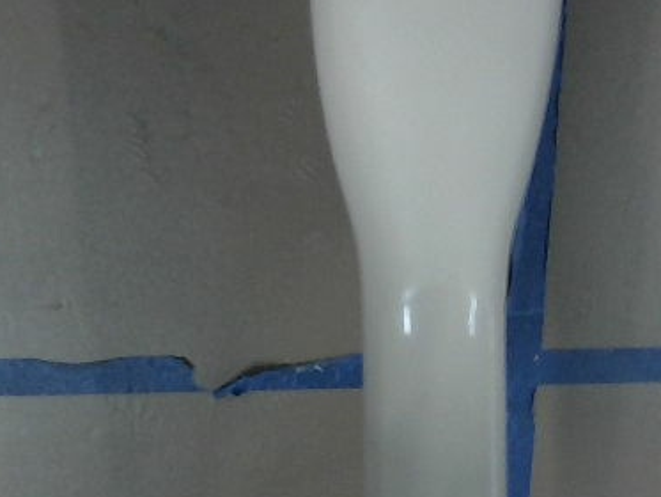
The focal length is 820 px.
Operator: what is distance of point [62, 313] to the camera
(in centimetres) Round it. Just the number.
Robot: 20
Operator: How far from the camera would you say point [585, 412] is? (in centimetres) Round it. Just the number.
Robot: 21
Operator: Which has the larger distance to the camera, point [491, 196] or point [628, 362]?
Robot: point [628, 362]
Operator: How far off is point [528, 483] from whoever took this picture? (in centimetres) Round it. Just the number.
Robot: 22
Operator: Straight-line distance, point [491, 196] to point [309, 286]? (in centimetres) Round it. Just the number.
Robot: 8
